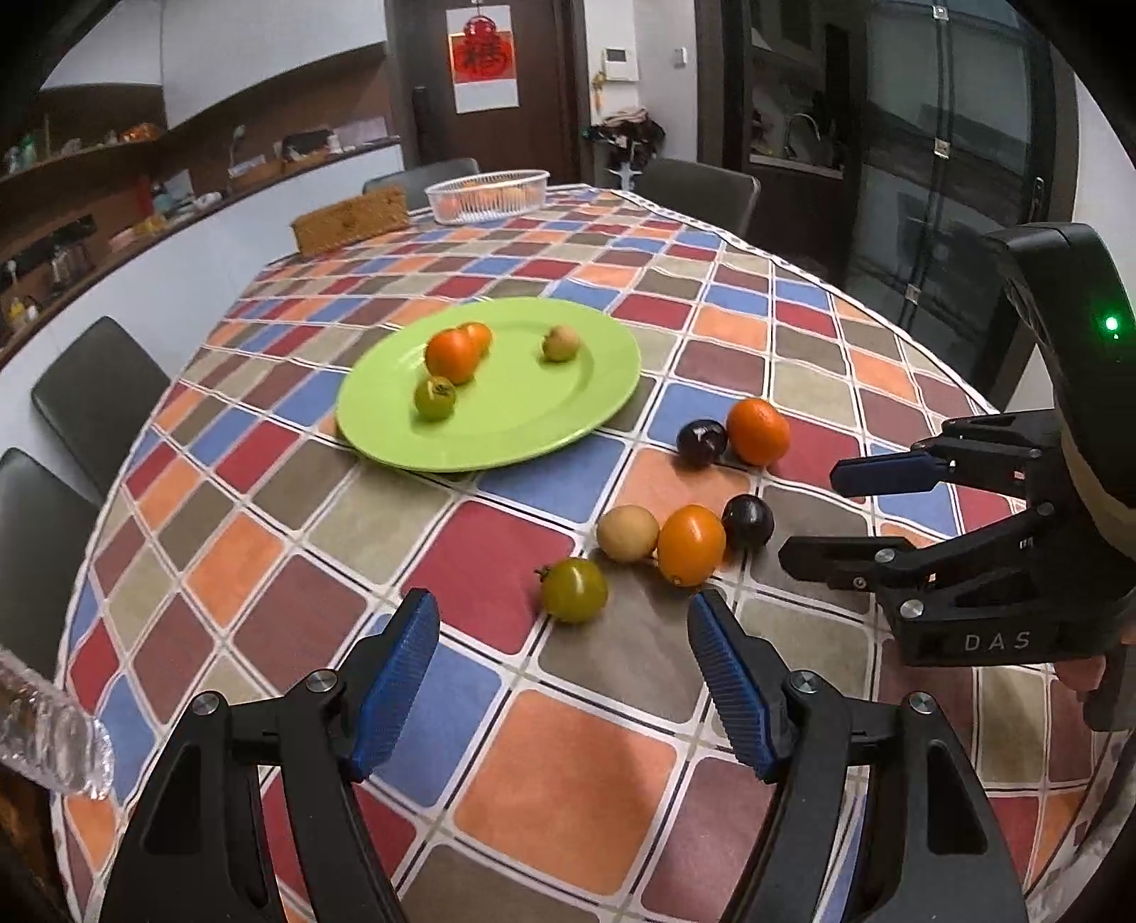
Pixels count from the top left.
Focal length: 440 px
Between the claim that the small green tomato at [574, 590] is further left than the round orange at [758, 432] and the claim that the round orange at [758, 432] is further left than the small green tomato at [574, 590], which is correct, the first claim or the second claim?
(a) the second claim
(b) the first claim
(b) the first claim
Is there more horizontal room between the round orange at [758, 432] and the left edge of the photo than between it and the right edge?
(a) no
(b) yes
(b) yes
